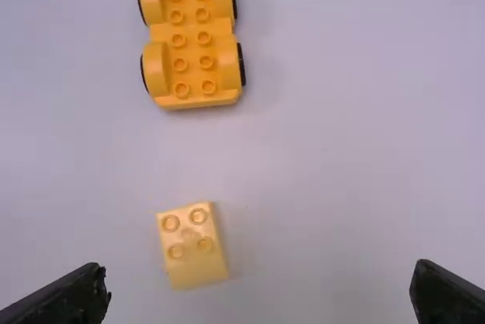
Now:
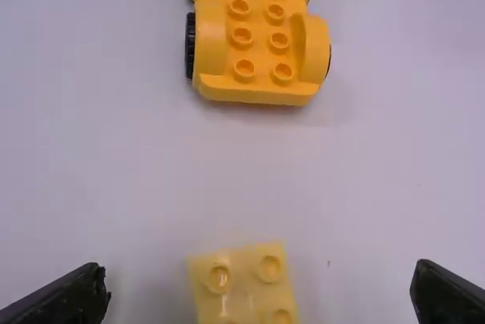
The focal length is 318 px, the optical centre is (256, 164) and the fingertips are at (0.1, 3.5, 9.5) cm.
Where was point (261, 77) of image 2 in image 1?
[195, 92]
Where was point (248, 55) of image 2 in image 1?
[185, 76]
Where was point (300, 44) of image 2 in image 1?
[217, 63]
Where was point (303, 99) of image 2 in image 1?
[228, 101]
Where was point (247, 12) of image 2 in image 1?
[182, 43]
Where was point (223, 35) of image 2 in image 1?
[161, 70]
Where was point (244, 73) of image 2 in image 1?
[180, 93]
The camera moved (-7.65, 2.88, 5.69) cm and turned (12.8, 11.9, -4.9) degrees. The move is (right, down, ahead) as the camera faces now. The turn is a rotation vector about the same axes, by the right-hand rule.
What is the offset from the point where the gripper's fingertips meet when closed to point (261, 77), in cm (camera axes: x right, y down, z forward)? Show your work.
In image 1: (195, 92)
Lens distortion: small
With the camera's turn undone = (195, 92) rotated by (-12.8, -11.9, 4.9) degrees = (129, 154)
Shift in x = 129 - 261 = -132 px
Pixels from centre = 129 - 256 = -127 px
Depth = (focal length * move right - pixels from centre * move ahead) / shift = (318 * (-7.65) - (-127) * 5.69) / (-132) = (-2432.7 - (-722.63)) / (-132) = -1710.07 / (-132) = 13.0 cm
Right of the camera = (x - centre x) * depth / focal length = (261 - 256) * 13.0 / 318 = 0.2 cm
Down from the camera = (y - centre y) * depth / focal length = (77 - 164) * 13.0 / 318 = -3.6 cm
From the fingertips = (right, down, depth) - fingertips = (0.2, -3.6, 13.0) - (0.1, 3.5, 9.5) = (0.1, -7.1, 3.5) cm
Would closing now pinch that exact spot? no
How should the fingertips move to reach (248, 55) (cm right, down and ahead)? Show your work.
In image 1: (185, 76)
Lens distortion: small
With the camera's turn undone = (185, 76) rotated by (-12.8, -11.9, 4.9) degrees = (121, 137)
Shift in x = 121 - 248 = -127 px
Pixels from centre = 121 - 256 = -135 px
Depth = (focal length * move right - pixels from centre * move ahead) / shift = (318 * (-7.65) - (-135) * 5.69) / (-127) = (-2432.7 - (-768.15)) / (-127) = -1664.55 / (-127) = 13.1 cm
Right of the camera = (x - centre x) * depth / focal length = (248 - 256) * 13.1 / 318 = -0.3 cm
Down from the camera = (y - centre y) * depth / focal length = (55 - 164) * 13.1 / 318 = -4.5 cm
From the fingertips = (right, down, depth) - fingertips = (-0.3, -4.5, 13.1) - (0.1, 3.5, 9.5) = (-0.4, -8.0, 3.6) cm
Would closing now pinch that exact spot? no
